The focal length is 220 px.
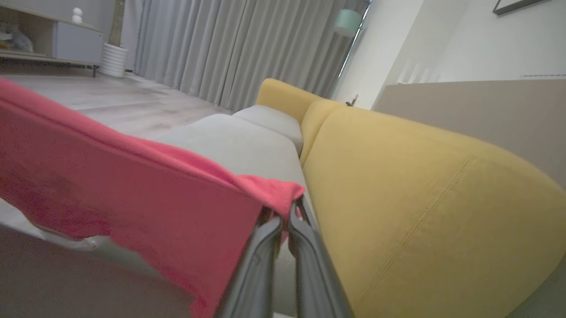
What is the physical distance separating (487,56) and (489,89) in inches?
23.66

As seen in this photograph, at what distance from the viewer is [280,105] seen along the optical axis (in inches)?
100.76

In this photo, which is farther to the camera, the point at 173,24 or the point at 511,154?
the point at 173,24

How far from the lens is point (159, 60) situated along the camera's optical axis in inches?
126.55

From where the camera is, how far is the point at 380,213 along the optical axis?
404 millimetres

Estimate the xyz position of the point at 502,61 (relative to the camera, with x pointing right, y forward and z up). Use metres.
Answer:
(0.966, 0.913, 0.511)

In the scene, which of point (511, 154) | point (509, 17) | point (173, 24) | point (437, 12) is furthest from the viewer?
point (173, 24)

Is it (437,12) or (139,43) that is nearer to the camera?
(437,12)

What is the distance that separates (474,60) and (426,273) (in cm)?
129.6

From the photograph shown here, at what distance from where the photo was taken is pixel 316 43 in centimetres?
305.3

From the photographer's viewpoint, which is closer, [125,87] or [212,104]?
[125,87]

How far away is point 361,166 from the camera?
0.549m

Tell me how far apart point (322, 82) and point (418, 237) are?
3280 millimetres

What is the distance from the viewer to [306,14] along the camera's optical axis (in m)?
2.933

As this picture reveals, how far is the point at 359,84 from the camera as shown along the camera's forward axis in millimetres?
1974

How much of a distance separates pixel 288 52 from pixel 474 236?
11.080 ft

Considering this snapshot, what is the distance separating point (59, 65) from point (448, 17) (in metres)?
3.550

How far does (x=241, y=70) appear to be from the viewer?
3228mm

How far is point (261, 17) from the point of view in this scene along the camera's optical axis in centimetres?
296.9

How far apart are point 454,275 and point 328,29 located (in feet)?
11.341

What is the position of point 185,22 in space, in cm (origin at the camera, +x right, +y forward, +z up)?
(-139.6, 302.6, 219.1)

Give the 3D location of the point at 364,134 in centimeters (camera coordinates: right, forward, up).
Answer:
(23.7, 64.3, 12.4)

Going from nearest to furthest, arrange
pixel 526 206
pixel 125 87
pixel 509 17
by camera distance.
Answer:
pixel 526 206 < pixel 509 17 < pixel 125 87
